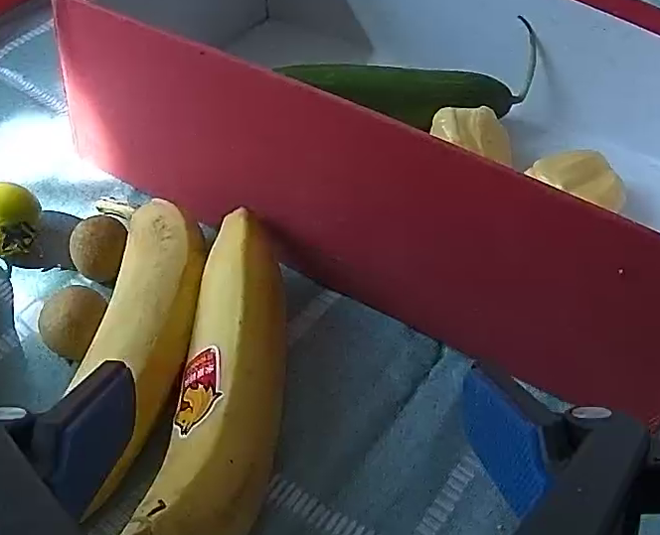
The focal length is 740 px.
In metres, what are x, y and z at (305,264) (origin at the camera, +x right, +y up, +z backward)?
(-0.010, 0.001, -0.319)

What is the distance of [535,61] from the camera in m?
0.389

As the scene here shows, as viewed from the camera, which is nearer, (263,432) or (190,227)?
(263,432)

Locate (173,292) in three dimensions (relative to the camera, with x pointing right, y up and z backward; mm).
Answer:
(-60, -10, -280)

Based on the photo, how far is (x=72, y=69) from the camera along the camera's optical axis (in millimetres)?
319

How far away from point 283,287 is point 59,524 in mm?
221

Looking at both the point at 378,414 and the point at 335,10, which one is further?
the point at 335,10

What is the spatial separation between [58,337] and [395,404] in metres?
0.133

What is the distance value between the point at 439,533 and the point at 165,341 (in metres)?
0.121

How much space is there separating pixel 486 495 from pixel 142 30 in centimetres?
22.4

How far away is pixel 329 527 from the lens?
25.0cm

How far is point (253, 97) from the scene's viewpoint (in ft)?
0.889

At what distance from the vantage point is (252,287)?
0.900 ft

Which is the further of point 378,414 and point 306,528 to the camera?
point 378,414

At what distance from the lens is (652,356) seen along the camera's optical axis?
0.826 ft

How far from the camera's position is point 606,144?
0.402 m

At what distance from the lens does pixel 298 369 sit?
0.293 meters

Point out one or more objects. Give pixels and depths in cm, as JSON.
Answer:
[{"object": "large red box", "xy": [407, 192], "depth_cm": 26.3}, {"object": "stickered banana", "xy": [228, 400], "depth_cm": 24.4}]
